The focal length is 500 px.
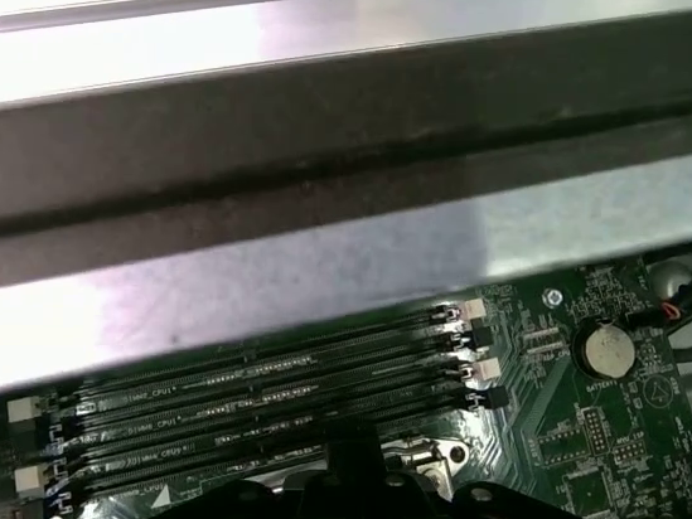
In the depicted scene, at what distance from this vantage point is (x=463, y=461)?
0.597 feet

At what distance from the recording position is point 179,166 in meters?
0.033

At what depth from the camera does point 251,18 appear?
0.219 meters

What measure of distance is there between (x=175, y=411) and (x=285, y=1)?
0.180 metres

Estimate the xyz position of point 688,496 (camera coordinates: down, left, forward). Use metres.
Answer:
(0.089, -0.128, 0.194)

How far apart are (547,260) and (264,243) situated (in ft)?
0.069

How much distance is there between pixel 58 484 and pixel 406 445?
114mm

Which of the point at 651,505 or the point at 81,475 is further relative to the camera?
the point at 651,505

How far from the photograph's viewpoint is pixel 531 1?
24.1 centimetres

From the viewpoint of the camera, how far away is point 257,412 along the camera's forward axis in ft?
0.568

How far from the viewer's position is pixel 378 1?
22.9cm

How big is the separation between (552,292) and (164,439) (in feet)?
0.499

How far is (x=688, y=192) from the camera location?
40 millimetres

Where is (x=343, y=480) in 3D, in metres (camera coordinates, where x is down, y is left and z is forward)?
(0.050, 0.001, 0.113)

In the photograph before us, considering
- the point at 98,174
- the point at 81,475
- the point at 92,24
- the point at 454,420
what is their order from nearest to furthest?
the point at 98,174
the point at 81,475
the point at 454,420
the point at 92,24

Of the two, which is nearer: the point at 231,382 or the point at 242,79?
the point at 242,79

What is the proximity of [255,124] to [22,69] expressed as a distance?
222mm

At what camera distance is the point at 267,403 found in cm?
17.4

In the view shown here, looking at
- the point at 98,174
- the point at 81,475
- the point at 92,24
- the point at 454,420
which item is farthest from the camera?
the point at 92,24

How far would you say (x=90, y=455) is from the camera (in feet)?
0.528

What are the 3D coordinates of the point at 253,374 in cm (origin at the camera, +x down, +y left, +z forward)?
(4.0, 3.2, 17.5)

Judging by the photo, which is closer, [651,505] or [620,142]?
[620,142]

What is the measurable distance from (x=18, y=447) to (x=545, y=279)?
7.51 inches
